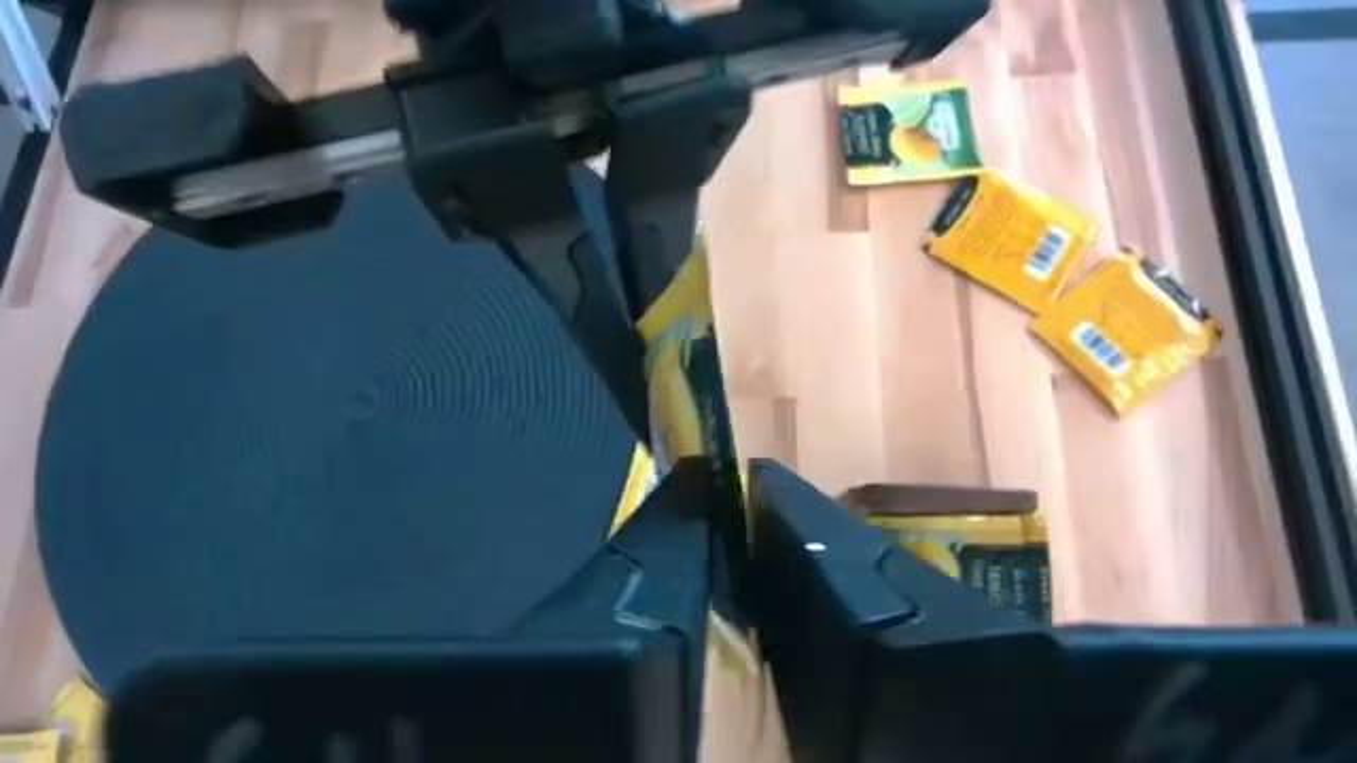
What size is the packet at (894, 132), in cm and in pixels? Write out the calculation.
Physical span ≈ 7.4 cm
Endpoints: (843, 136), (972, 126)
Span in the image = √((972 − 843)² + (136 − 126)²) = 129 px
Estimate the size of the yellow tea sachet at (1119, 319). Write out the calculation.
Physical span ≈ 6.4 cm
Endpoints: (1081, 281), (1174, 374)
Span in the image = √((1174 − 1081)² + (374 − 281)²) = 132 px
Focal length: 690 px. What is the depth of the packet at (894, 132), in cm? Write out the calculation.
Distance = focal length × physical span / span in the image = 690 × 7.4 / 129 = 39.6 cm
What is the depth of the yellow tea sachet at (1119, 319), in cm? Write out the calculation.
Distance = focal length × physical span / span in the image = 690 × 6.4 / 132 = 33.5 cm
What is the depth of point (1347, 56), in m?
1.30
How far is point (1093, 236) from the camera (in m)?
0.37
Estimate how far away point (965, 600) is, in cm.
6.4
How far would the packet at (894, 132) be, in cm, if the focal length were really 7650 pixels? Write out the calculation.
Distance = focal length × physical span / span in the image = 7650 × 7.4 / 129 = 438.8 cm
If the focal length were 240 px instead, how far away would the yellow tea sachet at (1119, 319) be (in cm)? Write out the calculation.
Distance = focal length × physical span / span in the image = 240 × 6.4 / 132 = 11.6 cm
